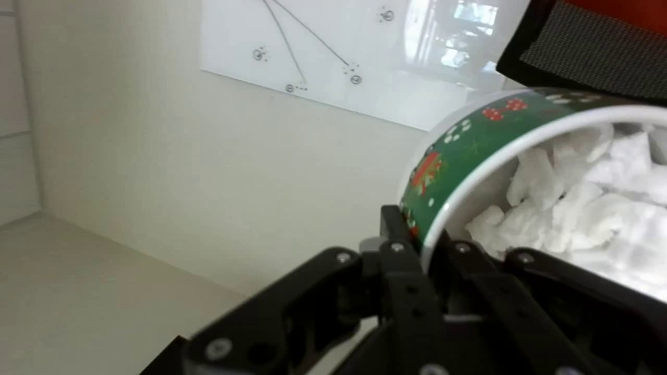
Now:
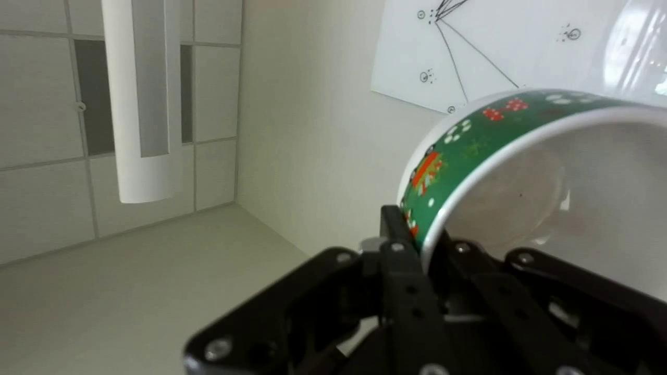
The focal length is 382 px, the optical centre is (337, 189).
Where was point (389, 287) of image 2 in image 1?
on the gripper
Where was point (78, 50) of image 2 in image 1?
out of view
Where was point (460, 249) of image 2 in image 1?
on the gripper
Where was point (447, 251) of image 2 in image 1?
on the gripper
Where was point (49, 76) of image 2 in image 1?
out of view
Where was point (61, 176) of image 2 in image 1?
out of view
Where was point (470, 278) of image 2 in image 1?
on the gripper
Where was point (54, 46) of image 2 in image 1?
out of view
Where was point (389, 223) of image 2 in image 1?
on the gripper
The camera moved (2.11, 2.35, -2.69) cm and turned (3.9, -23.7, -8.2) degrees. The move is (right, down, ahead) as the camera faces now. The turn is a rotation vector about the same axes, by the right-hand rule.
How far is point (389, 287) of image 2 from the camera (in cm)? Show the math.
In image 1: it moves with the camera, so can't triangulate
Depth by eye ≈ 9.9 cm
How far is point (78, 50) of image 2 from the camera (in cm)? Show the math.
In image 1: out of view, so can't triangulate
Depth by eye ≈ 89.6 cm
